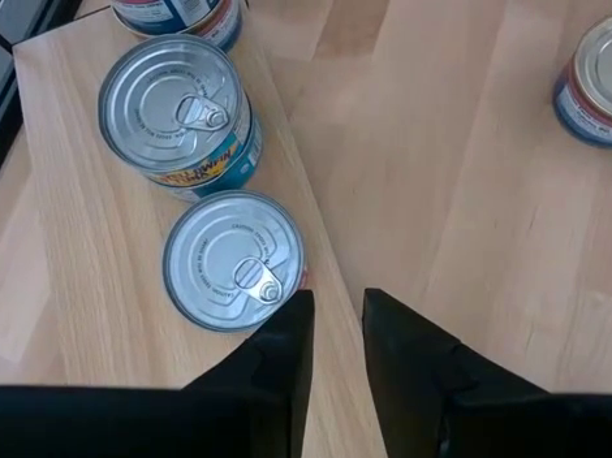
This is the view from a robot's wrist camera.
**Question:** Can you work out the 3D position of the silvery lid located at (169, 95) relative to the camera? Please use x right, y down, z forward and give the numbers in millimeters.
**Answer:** (-75, -83, 243)

